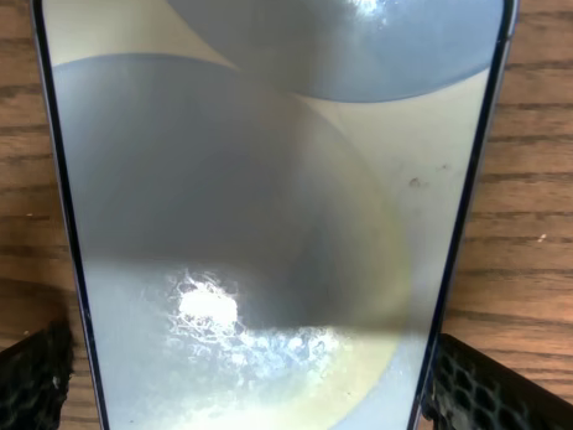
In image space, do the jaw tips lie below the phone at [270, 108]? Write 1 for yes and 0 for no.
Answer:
1
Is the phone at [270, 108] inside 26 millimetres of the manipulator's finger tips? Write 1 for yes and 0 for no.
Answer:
0
